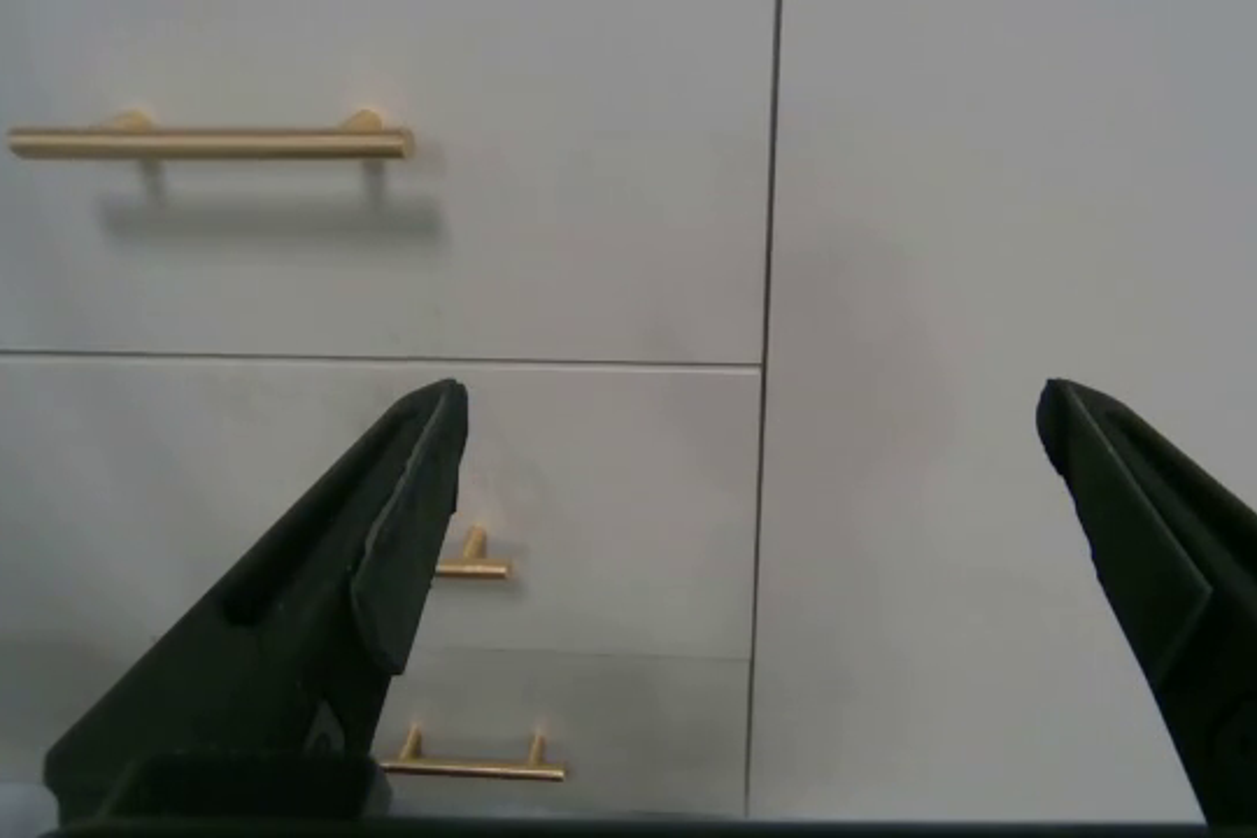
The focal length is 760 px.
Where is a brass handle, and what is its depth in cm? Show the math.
Location: (129, 138)
Edges: (10, 135), (410, 135)
Span in pixels = 410 - 10 = 400 px
Real span ≈ 13.8 cm
Depth = focal length * real span / span in pixels = 760 * 13.8 / 400 = 26.2 cm
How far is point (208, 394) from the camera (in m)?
0.348
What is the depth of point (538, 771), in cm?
54.1
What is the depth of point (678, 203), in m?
0.278
